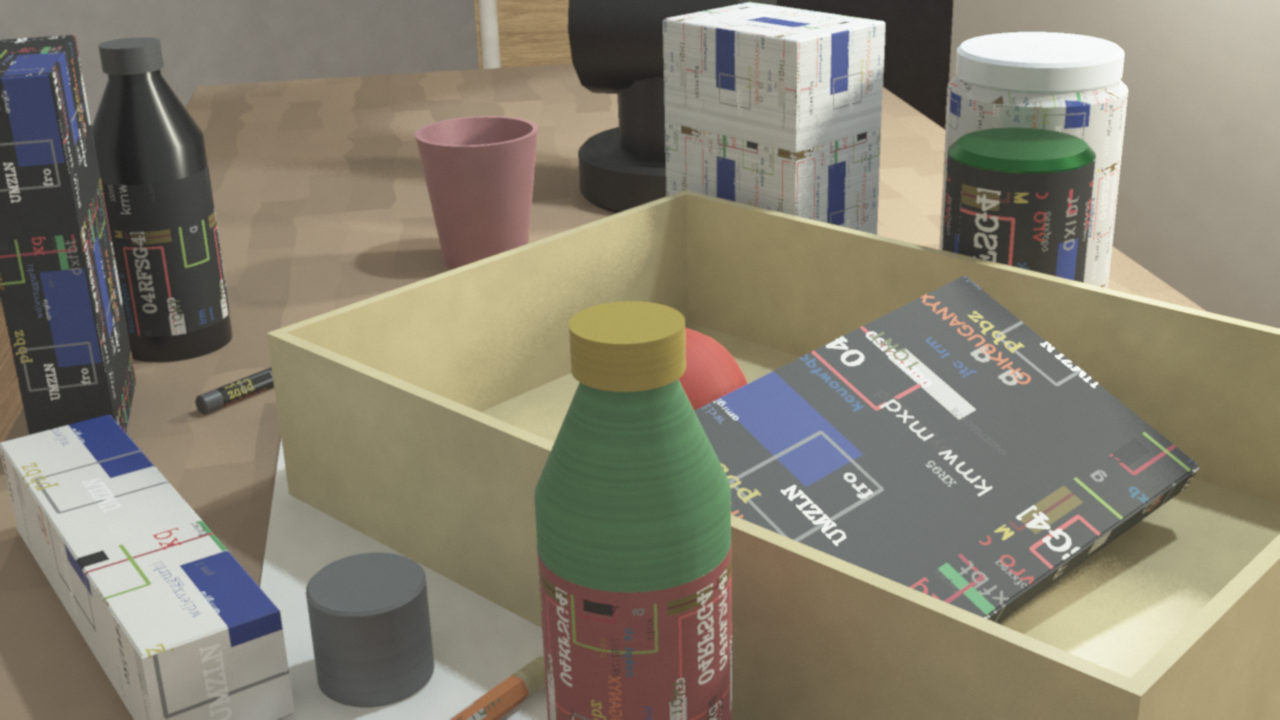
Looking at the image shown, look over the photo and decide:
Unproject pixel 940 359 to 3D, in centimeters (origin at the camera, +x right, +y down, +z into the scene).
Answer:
(12.0, 0.0, 58.7)

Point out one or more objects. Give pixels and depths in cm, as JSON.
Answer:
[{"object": "box", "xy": [146, 579], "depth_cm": 49.5}, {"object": "cup", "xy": [479, 184], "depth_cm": 86.8}]

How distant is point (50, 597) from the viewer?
568mm

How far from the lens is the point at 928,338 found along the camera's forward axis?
595 mm

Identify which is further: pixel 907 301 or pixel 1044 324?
pixel 907 301

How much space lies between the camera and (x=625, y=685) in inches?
15.46

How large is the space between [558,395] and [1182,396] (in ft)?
0.934

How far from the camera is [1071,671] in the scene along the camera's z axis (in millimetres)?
378

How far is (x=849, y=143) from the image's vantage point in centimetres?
75.7

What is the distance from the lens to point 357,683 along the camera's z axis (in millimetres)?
490

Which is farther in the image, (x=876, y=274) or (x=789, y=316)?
(x=789, y=316)

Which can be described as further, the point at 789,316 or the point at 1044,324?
the point at 789,316

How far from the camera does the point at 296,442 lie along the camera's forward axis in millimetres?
618

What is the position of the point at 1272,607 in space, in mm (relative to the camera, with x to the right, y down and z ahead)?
(185, 72, 431)

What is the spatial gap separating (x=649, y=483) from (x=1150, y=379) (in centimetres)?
32.6

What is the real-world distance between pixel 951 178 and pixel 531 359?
0.711ft

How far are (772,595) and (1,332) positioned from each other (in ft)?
8.902

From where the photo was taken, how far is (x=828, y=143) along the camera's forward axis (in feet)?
2.445
